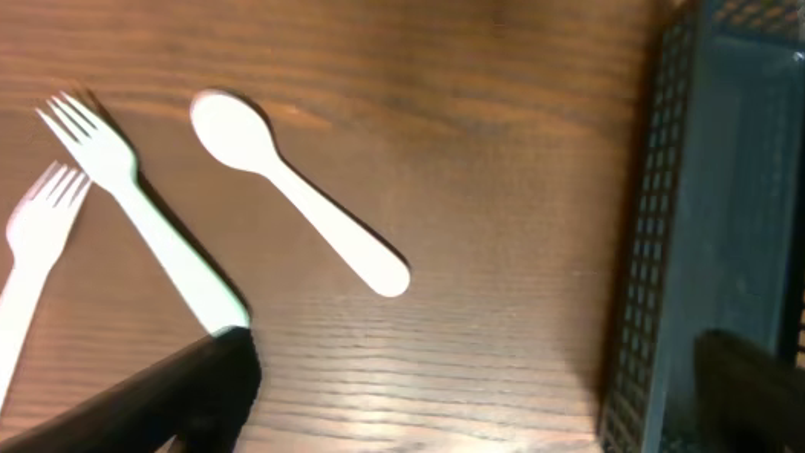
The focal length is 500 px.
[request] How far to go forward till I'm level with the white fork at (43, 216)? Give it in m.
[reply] around 0.163 m
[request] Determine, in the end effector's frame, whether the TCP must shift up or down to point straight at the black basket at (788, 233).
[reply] down
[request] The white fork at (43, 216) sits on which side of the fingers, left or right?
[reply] left
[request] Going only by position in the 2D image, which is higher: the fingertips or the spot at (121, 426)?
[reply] the fingertips
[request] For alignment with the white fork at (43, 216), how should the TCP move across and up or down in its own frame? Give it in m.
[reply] left: 0.236 m, down: 0.066 m
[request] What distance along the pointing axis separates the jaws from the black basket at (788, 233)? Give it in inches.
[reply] around 7.3 in
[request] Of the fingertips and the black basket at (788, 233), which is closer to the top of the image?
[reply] the black basket at (788, 233)
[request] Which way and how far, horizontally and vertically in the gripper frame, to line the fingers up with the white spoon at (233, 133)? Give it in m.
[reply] left: 0.135 m, down: 0.030 m
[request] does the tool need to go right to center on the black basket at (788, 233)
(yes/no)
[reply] yes
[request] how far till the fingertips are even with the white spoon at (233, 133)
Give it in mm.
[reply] around 194 mm
